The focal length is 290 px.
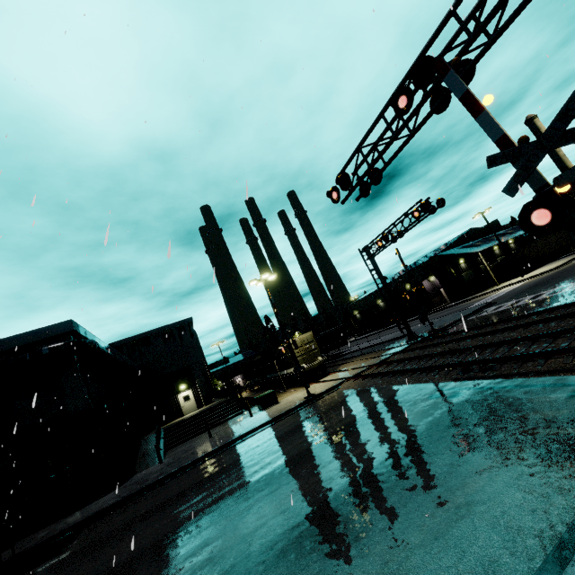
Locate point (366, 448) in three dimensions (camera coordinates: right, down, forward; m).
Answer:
(2.24, 4.60, 8.20)

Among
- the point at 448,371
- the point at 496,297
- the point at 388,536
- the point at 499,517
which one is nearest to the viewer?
the point at 499,517

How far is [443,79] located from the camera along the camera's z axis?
639cm

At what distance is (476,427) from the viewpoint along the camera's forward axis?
267 inches

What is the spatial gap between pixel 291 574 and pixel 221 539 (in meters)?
2.86

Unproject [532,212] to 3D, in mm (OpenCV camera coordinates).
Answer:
(4680, -1434, 5496)

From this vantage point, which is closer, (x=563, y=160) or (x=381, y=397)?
(x=563, y=160)

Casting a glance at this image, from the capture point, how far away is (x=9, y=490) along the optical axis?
10891 mm

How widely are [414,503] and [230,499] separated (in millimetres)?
6089

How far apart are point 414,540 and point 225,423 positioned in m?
22.1

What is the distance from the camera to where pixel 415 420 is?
8.61 metres

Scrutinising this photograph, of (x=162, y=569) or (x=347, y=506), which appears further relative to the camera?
(x=162, y=569)

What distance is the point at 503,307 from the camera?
2192 cm

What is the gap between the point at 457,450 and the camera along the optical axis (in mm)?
6176

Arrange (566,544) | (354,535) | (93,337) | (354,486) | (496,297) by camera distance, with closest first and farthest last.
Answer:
(566,544) < (354,535) < (354,486) < (93,337) < (496,297)

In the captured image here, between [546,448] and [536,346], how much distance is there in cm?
657

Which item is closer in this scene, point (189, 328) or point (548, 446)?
point (548, 446)

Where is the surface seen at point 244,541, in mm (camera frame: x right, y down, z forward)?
(-934, 5556, 6293)

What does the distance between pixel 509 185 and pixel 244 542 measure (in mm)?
9321

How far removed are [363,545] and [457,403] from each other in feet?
17.8

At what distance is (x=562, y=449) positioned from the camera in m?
4.88

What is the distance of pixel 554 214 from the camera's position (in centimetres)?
522

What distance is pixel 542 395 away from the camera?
6.88 metres
